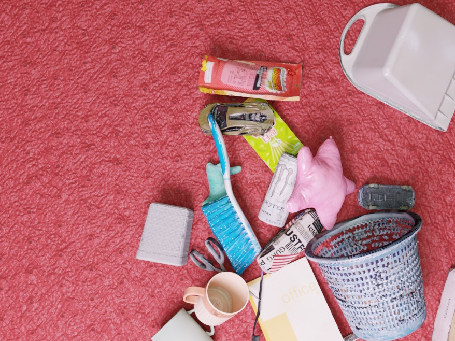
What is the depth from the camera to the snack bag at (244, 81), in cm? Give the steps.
Edge pixels: (199, 74), (301, 83)
Real size across the line of sight ≈ 21.1 cm
Size in pixels = √((301 - 199)² + (83 - 74)²) = 102 px
Focal length ≈ 480 px
Depth = focal length × real size / size in pixels = 480 × 21.1 / 102 = 99.3 cm
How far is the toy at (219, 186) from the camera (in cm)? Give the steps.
Edge pixels: (208, 162), (208, 202)
Real size across the line of sight ≈ 8.5 cm
Size in pixels = 202 - 162 = 40 px
Depth = focal length × real size / size in pixels = 480 × 8.5 / 40 = 102.0 cm
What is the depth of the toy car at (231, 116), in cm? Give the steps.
Edge pixels: (198, 118), (274, 118)
Real size across the line of sight ≈ 15.5 cm
Size in pixels = 274 - 198 = 76 px
Depth = focal length × real size / size in pixels = 480 × 15.5 / 76 = 97.9 cm
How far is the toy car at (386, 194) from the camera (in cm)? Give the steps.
Edge pixels: (357, 196), (415, 198)
Real size across the line of sight ≈ 12.0 cm
Size in pixels = √((415 - 357)² + (198 - 196)²) = 58 px
Depth = focal length × real size / size in pixels = 480 × 12.0 / 58 = 99.3 cm
